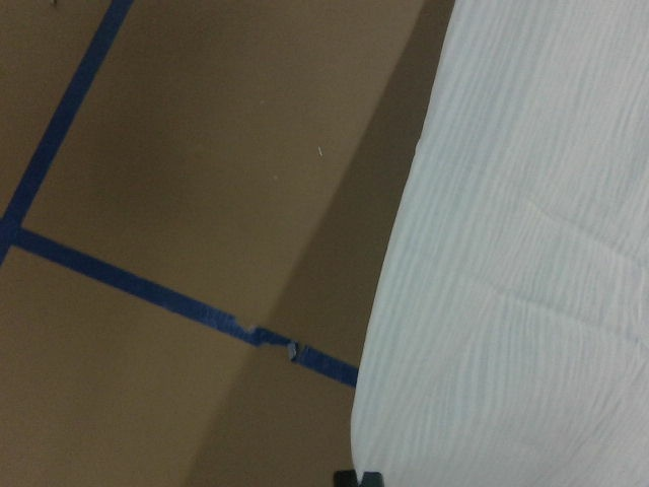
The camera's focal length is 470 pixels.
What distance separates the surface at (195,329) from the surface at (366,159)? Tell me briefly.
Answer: 4.8 inches or so.
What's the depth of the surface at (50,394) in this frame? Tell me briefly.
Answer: 9.0 inches from the camera.
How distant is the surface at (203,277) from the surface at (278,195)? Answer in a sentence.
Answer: My estimate is 2.2 inches.
